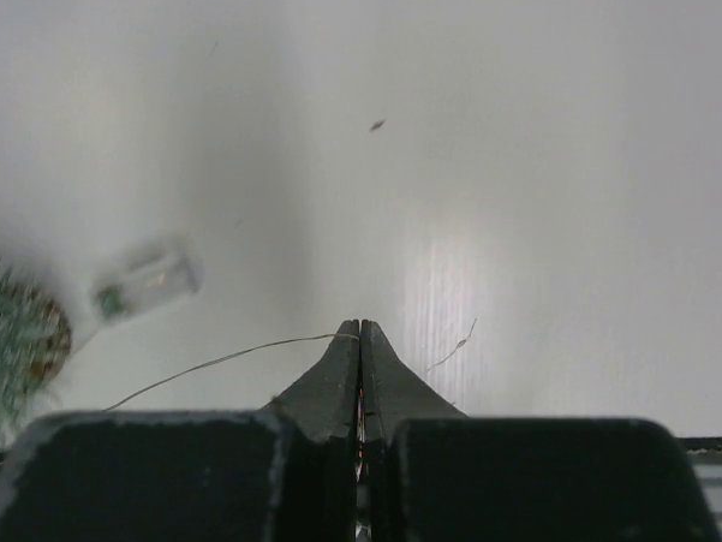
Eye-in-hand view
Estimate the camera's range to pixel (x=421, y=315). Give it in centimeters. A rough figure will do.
37 centimeters
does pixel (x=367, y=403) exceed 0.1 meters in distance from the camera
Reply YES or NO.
NO
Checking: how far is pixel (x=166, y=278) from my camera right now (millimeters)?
371 millimeters
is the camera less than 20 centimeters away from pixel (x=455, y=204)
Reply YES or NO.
NO
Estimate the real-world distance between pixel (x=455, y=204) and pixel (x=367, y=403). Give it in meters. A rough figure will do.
0.30 meters
